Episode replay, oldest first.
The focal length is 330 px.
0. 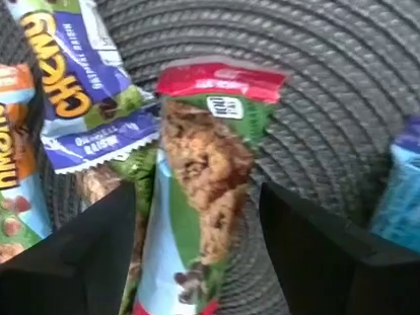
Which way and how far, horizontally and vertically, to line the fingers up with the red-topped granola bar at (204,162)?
Right by 0 mm / up by 16 mm

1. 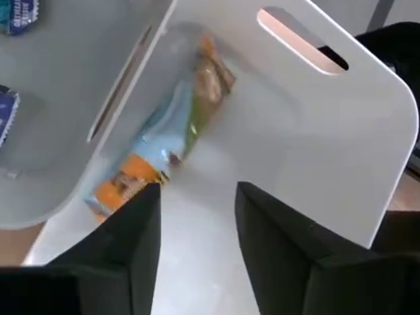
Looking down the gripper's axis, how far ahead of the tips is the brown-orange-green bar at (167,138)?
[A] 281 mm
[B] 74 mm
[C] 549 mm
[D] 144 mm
B

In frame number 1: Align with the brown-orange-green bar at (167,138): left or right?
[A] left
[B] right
A

